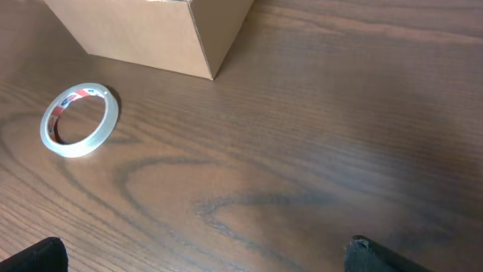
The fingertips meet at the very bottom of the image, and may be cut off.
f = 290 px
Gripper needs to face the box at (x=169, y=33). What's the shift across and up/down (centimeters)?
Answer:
left by 3.4, up by 6.4
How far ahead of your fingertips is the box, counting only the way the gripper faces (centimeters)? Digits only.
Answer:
22.8
